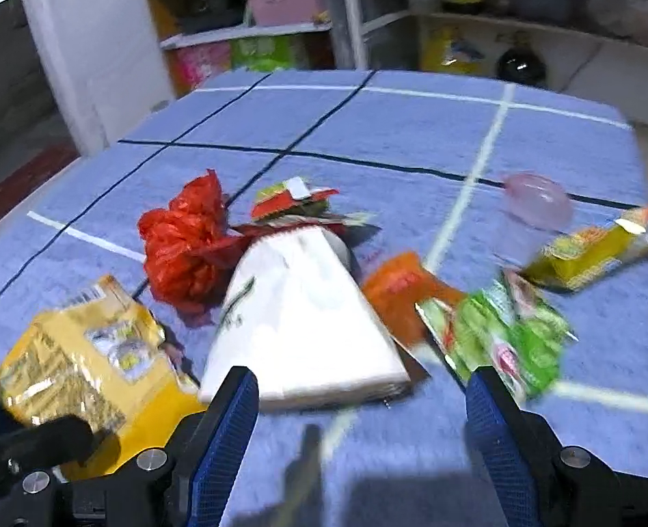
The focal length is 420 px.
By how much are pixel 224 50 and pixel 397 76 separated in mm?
922

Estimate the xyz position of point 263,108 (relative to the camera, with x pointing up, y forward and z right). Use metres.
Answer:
(0.179, 0.462, -0.072)

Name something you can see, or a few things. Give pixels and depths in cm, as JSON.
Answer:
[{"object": "white cup", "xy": [300, 325], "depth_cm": 16.7}, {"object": "pink lid", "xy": [535, 197], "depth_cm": 22.0}, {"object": "yellow-green wrapper", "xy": [595, 249], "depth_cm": 19.5}, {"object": "orange wrapper", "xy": [402, 290], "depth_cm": 21.3}]

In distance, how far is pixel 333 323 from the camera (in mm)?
163

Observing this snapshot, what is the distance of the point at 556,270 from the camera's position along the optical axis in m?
0.191

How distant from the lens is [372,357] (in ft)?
0.500

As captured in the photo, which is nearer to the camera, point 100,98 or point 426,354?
point 426,354

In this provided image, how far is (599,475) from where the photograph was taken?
61 mm

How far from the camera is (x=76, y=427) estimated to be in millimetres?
137

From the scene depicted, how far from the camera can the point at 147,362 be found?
0.180m

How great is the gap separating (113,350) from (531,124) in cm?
37.1

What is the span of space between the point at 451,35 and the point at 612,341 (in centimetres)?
114.6

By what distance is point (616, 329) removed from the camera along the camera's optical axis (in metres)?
0.173

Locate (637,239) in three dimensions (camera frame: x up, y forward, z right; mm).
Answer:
(15, 189, 176)

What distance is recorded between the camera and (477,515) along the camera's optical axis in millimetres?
130

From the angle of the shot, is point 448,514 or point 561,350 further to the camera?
point 561,350

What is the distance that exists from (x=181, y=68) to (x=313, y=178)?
1.226 m

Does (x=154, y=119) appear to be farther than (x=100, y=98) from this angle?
No
